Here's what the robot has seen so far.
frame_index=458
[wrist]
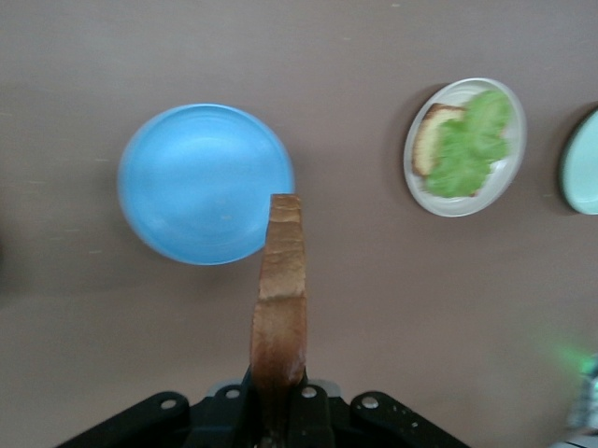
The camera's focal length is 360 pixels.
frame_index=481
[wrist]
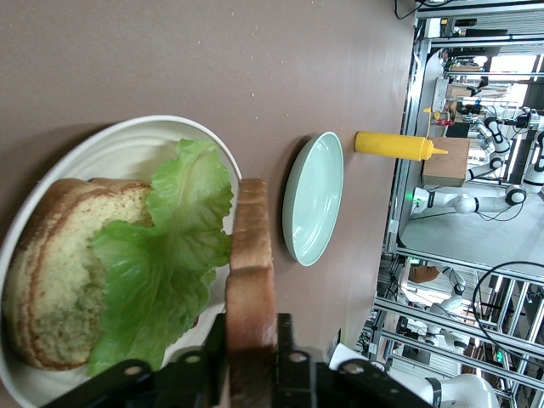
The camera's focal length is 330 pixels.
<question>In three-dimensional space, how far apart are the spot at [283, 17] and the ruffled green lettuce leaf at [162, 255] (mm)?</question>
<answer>approx. 289 millimetres</answer>
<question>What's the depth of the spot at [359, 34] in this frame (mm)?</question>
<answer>approx. 608 millimetres</answer>
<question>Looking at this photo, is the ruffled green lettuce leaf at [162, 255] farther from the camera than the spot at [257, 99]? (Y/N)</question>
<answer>N</answer>
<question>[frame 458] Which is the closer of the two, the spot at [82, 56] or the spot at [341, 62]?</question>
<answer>the spot at [82, 56]</answer>
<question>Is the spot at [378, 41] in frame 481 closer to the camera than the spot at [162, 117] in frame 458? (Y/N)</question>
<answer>N</answer>
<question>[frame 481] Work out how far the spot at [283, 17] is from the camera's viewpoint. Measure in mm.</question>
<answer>approx. 355 millimetres</answer>
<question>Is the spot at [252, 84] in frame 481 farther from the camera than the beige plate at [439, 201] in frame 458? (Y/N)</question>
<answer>N</answer>
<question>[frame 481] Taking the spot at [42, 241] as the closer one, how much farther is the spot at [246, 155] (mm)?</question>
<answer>approx. 184 millimetres</answer>
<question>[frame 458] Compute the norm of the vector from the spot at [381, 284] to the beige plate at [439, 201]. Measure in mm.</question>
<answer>approx. 159 millimetres</answer>
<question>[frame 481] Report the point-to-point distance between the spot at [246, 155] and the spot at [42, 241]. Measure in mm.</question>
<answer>approx. 213 millimetres</answer>
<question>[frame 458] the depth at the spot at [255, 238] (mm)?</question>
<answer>approx. 485 millimetres</answer>
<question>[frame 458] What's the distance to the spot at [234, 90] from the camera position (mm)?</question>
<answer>approx. 432 millimetres</answer>
